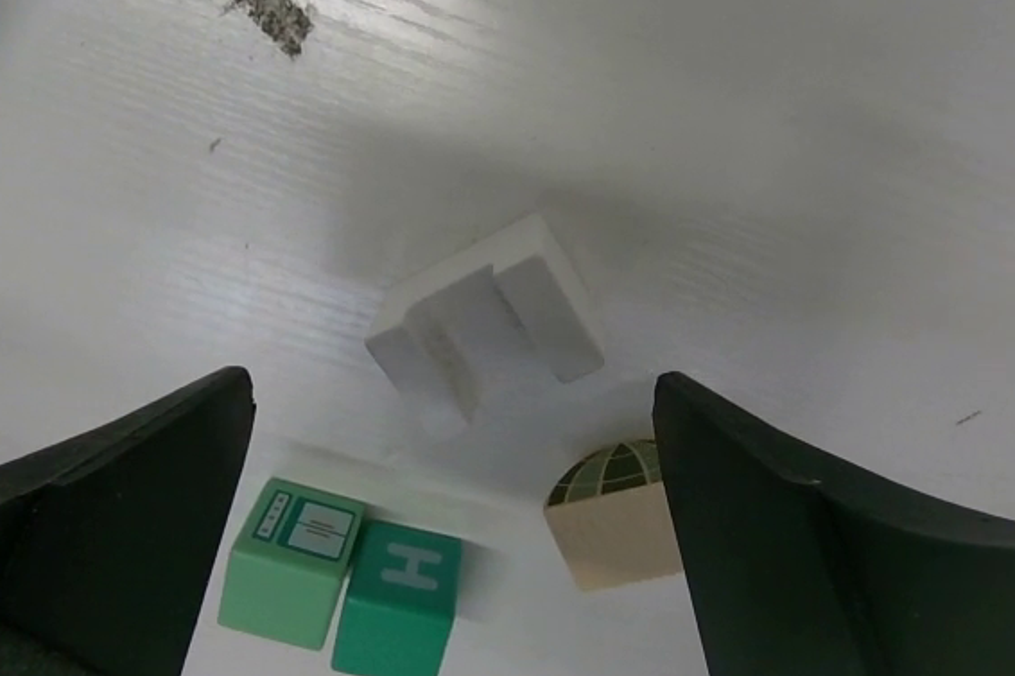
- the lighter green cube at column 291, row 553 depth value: 182 millimetres.
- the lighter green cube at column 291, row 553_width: 30 millimetres.
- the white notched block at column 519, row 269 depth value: 157 millimetres.
